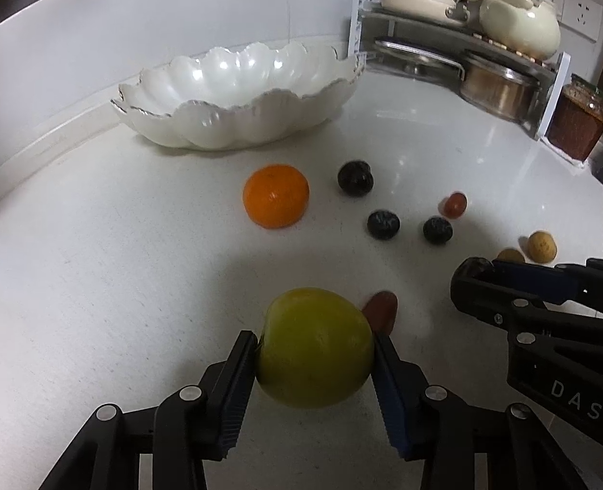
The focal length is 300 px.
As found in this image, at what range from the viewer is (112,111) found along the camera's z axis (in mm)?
341

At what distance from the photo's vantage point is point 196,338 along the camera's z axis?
148 mm

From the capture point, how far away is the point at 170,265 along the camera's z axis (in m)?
0.182

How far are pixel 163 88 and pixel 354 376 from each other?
40.7 cm

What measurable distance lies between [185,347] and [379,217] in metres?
0.144

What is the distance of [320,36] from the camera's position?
0.501 meters

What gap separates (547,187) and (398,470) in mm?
347

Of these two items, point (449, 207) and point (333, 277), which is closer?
point (333, 277)

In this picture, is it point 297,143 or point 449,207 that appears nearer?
point 449,207

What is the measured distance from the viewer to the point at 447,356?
139 mm

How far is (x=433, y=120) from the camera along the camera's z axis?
0.347m

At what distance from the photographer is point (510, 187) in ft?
0.825

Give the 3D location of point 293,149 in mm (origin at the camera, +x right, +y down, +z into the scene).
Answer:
(-8, -92, 277)

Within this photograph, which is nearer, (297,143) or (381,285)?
(381,285)

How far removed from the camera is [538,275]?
11.8 centimetres

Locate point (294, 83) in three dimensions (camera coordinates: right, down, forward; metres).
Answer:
(-0.011, -0.224, 0.367)

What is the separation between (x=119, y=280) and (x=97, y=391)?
7.7 centimetres

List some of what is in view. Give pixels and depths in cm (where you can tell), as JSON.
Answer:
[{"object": "jar", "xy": [578, 119]}, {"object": "scalloped white bowl", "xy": [242, 92], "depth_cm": 37.3}, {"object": "yellow-green apple", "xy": [315, 347], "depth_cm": 9.1}]
